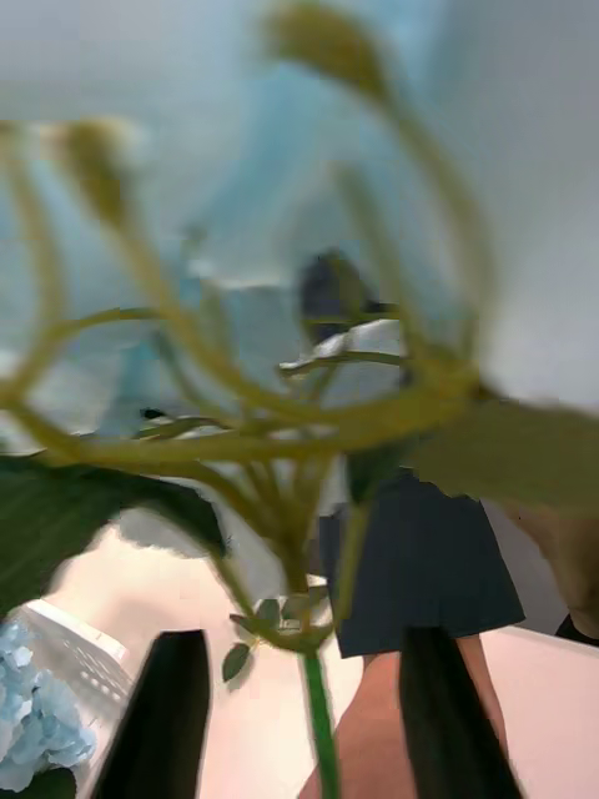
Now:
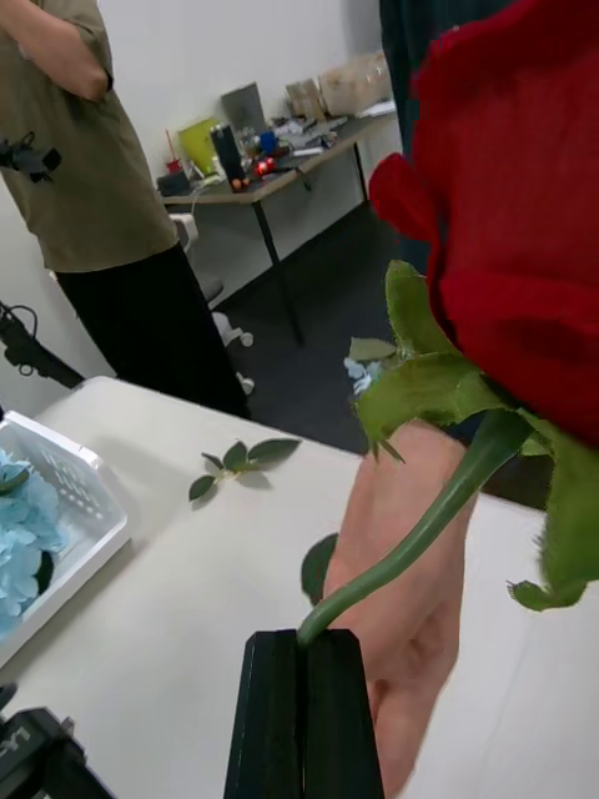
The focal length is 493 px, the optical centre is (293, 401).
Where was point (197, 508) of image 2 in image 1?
[233, 690]
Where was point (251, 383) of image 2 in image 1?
hidden
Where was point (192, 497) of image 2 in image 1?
[227, 676]
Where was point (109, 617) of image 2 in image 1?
out of view
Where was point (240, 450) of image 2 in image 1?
[273, 607]
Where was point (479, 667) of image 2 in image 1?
out of view
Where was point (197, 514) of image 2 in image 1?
[235, 697]
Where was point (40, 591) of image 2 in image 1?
out of view
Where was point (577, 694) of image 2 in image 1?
out of view
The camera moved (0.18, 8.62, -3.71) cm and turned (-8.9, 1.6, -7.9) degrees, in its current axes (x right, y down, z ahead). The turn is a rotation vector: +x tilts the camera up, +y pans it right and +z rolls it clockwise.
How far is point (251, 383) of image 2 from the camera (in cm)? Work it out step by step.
Same point in image 1: hidden, so can't triangulate
Estimated depth ≈ 214.2 cm
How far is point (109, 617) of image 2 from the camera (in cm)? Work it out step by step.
Same point in image 1: out of view, so can't triangulate
Estimated depth ≈ 53.4 cm
